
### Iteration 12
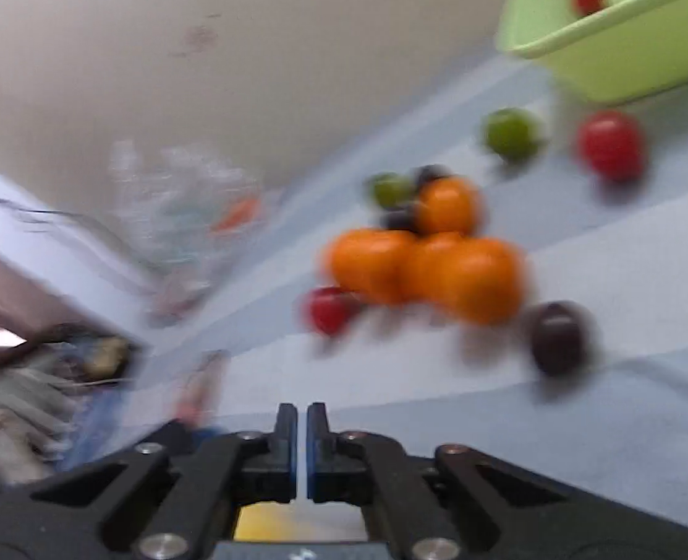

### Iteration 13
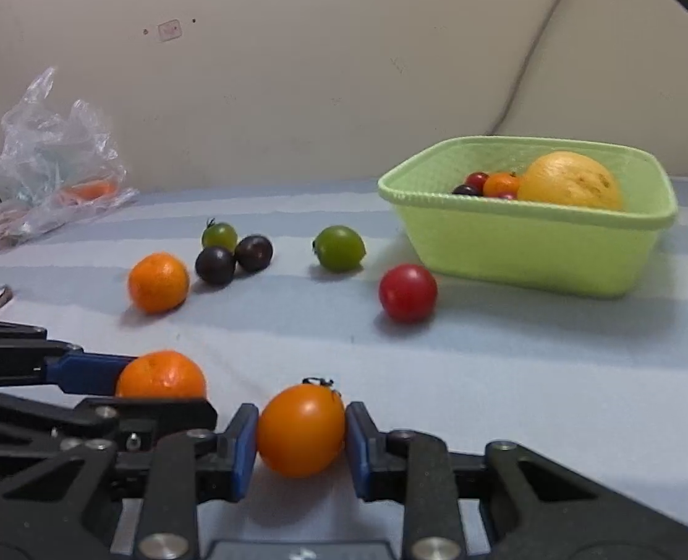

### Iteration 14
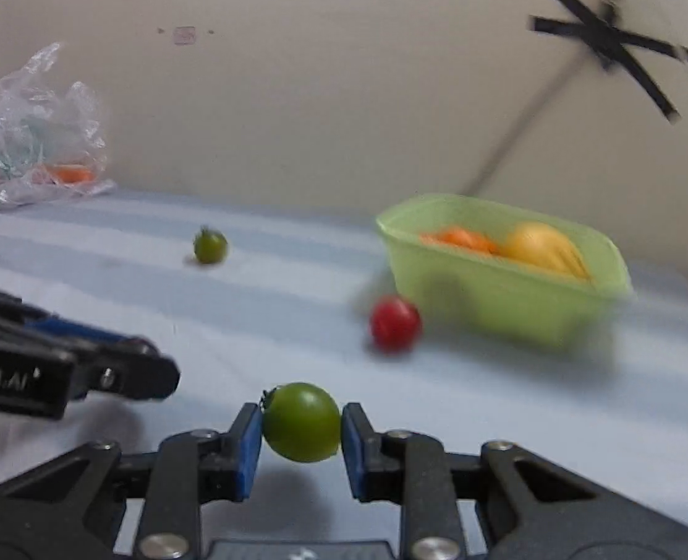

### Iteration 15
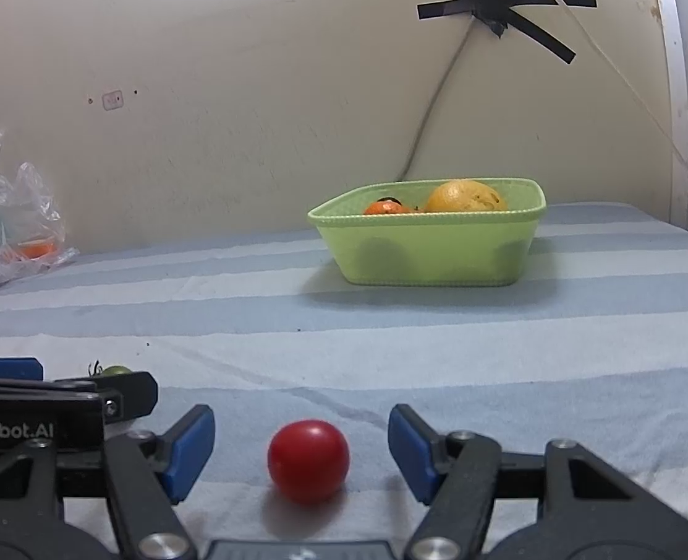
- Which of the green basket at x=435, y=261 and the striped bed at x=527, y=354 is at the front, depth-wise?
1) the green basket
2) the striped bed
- 2
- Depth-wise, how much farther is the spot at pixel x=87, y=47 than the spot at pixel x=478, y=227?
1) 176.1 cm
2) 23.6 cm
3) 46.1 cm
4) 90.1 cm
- 2
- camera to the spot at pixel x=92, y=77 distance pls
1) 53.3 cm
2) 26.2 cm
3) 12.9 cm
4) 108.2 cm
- 1
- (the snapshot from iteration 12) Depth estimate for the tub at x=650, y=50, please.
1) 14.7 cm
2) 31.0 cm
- 1
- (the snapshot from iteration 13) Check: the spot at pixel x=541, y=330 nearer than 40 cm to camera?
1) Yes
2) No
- 1
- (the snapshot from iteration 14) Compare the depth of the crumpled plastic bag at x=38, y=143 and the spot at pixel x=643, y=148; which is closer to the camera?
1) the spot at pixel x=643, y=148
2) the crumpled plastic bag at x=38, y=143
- 1
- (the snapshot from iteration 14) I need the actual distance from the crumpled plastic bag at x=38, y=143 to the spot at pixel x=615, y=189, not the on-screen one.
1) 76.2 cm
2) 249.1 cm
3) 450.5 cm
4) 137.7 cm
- 1
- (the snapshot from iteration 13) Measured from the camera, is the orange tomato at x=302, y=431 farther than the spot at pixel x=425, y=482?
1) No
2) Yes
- 2
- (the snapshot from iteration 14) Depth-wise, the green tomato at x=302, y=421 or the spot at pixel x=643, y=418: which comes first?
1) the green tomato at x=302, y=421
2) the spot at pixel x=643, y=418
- 1
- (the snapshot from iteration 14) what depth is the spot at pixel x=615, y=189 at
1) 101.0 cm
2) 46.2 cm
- 2
